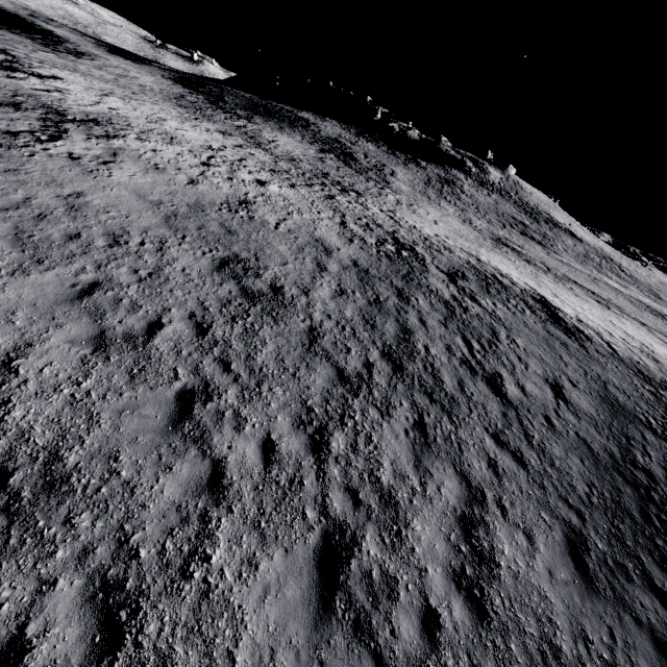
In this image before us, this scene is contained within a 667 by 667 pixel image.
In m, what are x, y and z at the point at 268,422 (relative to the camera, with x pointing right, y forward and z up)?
(-1.44, 7.36, -1.97)

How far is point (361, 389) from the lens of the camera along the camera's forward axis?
9.12 m

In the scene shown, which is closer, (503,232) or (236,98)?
(503,232)

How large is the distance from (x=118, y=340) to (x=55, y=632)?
511 cm

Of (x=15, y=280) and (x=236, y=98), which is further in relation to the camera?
(x=236, y=98)

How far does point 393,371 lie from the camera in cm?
1018

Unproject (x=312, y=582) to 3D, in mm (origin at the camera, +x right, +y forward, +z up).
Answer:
(-352, 5488, -4090)

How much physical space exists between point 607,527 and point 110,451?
11270 millimetres

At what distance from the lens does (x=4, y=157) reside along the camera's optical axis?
11.0 meters

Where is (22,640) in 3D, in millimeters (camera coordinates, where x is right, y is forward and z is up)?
(-3760, 4031, -3710)

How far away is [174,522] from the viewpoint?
542 centimetres

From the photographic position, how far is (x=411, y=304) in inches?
545

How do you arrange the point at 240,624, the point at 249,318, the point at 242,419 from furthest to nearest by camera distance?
the point at 249,318 → the point at 242,419 → the point at 240,624

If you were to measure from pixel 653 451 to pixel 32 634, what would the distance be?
52.9ft

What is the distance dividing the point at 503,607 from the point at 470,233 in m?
37.5

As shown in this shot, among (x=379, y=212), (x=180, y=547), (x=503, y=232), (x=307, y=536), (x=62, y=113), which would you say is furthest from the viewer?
(x=503, y=232)

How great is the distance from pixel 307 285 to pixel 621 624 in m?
11.5

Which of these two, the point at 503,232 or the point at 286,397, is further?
the point at 503,232

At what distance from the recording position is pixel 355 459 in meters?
7.43

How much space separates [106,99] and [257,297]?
2373 centimetres

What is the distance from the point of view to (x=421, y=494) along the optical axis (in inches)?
289

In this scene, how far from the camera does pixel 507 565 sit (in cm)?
676

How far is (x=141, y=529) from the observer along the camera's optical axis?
520 cm
